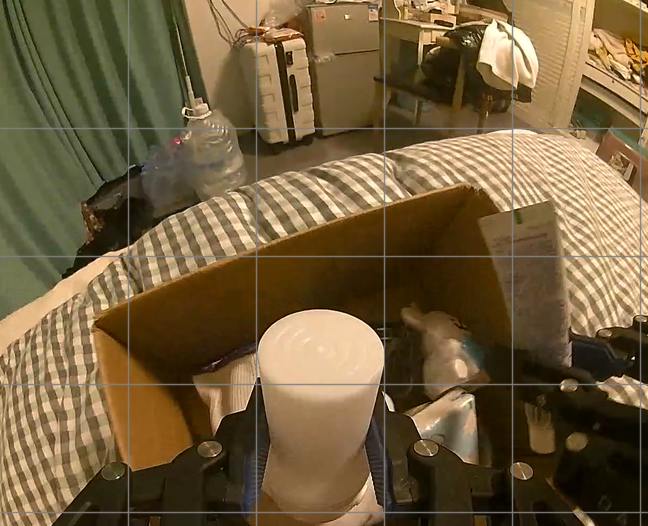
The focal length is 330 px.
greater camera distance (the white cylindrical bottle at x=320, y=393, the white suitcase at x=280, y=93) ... white suitcase
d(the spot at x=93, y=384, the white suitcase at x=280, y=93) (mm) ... 1567
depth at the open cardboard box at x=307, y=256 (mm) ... 156
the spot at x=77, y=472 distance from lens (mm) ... 157
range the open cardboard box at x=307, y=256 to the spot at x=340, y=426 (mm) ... 92
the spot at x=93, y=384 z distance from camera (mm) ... 208
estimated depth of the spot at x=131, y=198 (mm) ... 1460
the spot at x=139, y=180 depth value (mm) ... 1607
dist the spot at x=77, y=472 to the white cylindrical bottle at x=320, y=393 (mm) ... 245
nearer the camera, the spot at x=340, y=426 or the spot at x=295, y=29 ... spot at x=340, y=426
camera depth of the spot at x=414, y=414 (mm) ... 166
